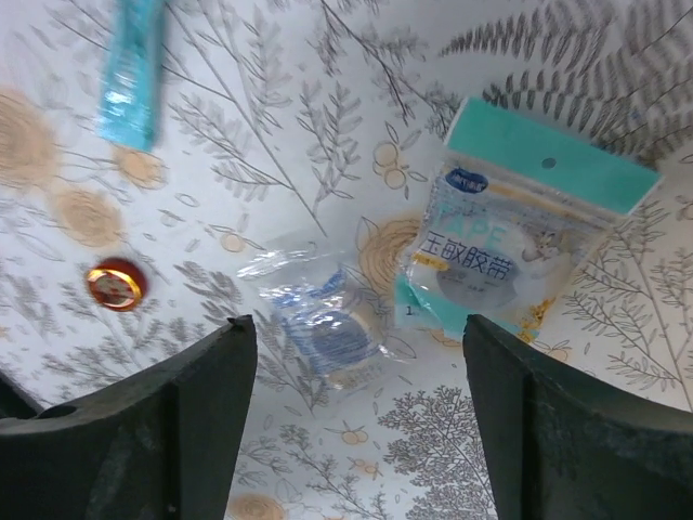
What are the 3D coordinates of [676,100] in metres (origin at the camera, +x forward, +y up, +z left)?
(0.158, 0.056, -0.115)

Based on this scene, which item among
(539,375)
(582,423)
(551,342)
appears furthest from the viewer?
(551,342)

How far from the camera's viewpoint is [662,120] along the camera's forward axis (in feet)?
0.532

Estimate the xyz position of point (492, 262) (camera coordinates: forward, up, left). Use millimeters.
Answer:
(181, -1, -57)

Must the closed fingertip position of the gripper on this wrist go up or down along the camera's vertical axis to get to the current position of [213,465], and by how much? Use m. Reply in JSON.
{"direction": "down", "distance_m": 0.028}

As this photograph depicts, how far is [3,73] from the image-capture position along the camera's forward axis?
177 millimetres

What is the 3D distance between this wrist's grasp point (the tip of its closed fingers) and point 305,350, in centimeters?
7.6

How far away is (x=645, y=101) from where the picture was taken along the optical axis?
15.9 cm

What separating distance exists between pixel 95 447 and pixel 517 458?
0.261ft

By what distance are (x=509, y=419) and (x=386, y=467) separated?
196 millimetres

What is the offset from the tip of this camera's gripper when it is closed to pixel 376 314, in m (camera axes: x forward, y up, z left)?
(0.067, -0.005, -0.010)

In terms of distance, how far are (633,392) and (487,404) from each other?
6.11 inches

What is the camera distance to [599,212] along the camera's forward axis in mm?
179

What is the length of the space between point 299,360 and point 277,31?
150 millimetres

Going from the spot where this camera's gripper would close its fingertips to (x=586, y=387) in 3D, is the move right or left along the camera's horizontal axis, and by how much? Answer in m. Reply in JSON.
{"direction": "right", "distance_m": 0.040}

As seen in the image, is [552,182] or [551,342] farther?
[551,342]

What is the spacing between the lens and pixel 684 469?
1.87 inches

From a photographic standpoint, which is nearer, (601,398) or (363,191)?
(601,398)

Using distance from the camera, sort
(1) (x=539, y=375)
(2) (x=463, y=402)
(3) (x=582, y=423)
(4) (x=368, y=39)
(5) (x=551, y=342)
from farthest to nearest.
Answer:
(2) (x=463, y=402)
(5) (x=551, y=342)
(4) (x=368, y=39)
(1) (x=539, y=375)
(3) (x=582, y=423)

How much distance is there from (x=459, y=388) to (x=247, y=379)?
13.5cm

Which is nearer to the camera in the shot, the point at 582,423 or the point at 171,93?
the point at 582,423

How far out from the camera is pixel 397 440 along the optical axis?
0.862ft

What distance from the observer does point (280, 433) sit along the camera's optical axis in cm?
26.9

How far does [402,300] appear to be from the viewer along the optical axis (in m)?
0.192

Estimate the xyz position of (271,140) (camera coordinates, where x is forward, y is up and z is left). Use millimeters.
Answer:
(181, 46, 29)

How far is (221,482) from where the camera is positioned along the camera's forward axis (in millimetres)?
115
